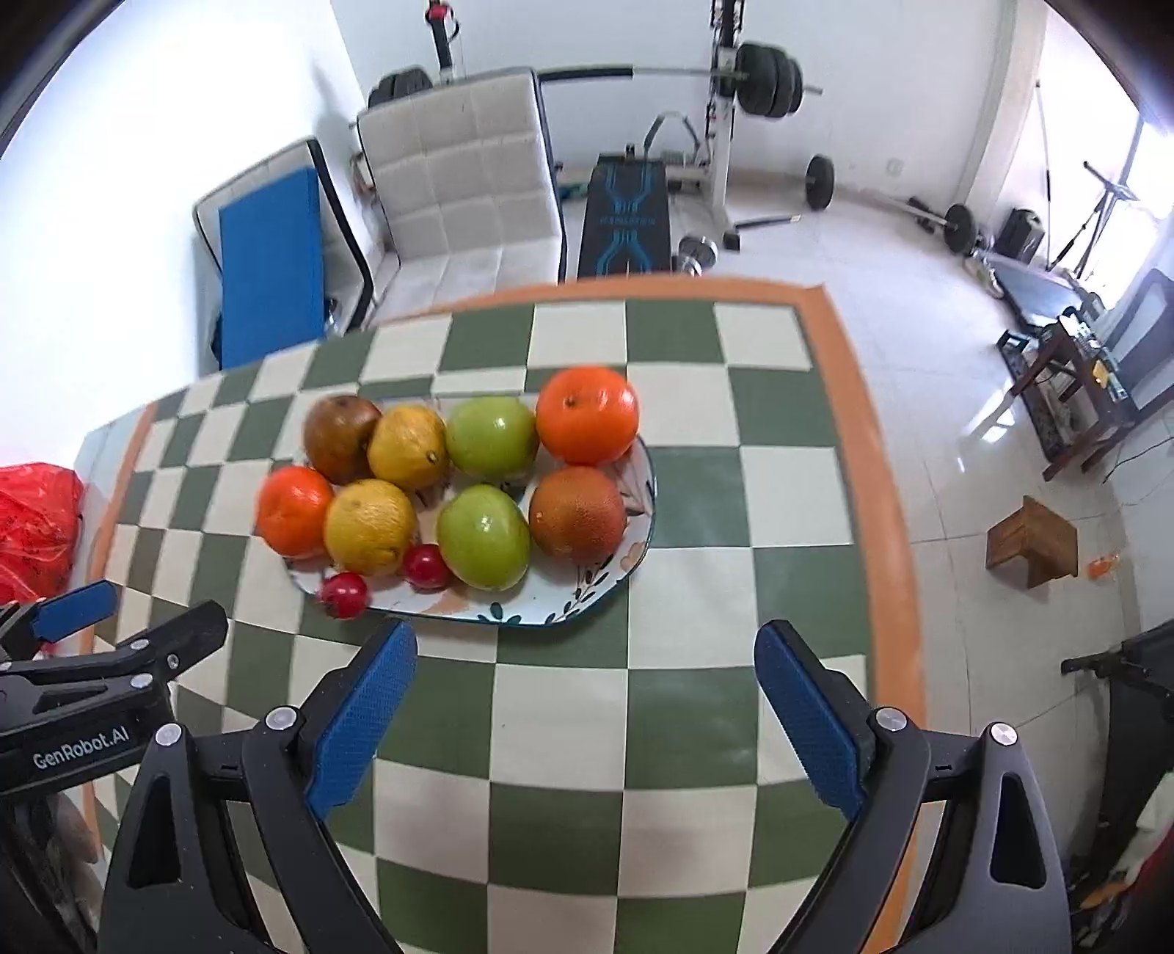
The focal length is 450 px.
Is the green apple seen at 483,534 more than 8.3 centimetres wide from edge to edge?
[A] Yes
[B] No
B
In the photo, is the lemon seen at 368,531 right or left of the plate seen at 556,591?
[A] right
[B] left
B
